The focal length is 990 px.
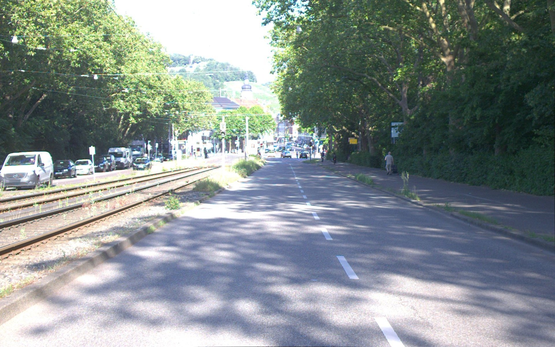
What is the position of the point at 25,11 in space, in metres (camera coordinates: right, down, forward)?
(-14.16, -8.94, 56.14)

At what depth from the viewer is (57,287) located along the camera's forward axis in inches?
425

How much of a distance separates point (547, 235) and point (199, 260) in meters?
7.34

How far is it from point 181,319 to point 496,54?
32.3m

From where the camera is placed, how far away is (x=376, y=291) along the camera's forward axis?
37.8 feet

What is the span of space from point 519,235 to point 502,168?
22.1 meters

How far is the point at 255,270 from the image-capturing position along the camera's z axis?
13554mm

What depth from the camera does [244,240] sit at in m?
18.4

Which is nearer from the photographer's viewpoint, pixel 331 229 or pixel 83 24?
pixel 331 229

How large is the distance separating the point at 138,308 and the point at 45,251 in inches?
235

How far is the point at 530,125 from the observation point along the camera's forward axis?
124 ft

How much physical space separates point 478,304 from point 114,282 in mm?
4410

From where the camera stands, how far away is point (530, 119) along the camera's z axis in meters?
37.4

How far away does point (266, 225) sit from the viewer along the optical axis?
22434mm

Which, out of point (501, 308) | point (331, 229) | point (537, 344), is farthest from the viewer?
point (331, 229)

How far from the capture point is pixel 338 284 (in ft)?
40.3

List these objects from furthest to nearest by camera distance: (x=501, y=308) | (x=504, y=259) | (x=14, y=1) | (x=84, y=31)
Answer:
(x=84, y=31) > (x=14, y=1) > (x=504, y=259) > (x=501, y=308)

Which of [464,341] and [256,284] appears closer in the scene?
[464,341]

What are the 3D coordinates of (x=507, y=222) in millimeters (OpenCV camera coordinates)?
(5288, 1193, 22601)

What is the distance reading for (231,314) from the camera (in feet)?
32.2

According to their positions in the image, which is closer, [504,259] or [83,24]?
[504,259]

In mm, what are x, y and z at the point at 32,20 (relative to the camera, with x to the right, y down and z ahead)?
(-13794, -8399, 56140)

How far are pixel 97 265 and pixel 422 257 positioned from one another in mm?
5373
